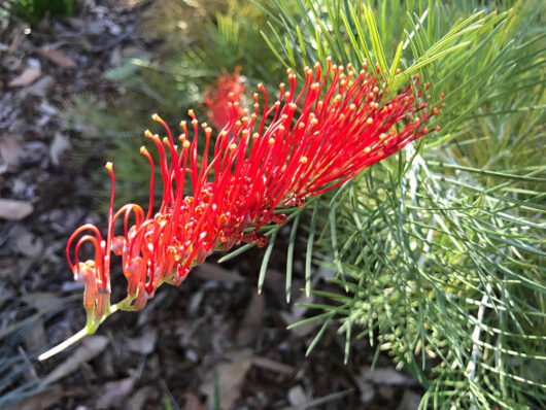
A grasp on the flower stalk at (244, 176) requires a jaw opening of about 4.8 centimetres.
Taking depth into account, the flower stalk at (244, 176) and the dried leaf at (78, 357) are 24.9 centimetres apart.
